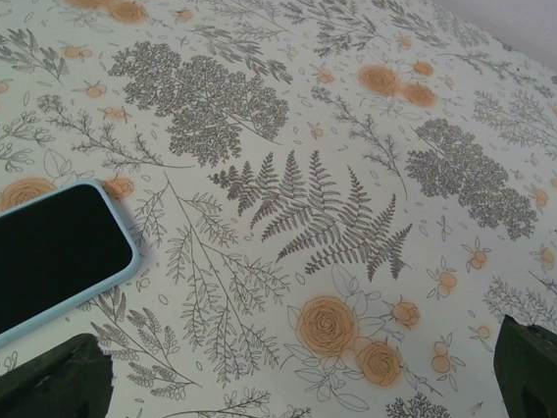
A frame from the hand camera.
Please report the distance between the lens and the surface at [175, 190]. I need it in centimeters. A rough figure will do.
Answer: 31 cm
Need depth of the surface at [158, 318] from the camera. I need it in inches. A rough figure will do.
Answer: 10 in
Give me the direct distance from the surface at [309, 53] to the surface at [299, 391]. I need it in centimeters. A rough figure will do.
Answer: 30 cm
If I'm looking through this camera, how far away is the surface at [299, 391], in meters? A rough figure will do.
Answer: 0.25 m
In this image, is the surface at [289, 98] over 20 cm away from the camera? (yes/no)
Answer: yes
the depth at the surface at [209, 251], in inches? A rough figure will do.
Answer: 11 in
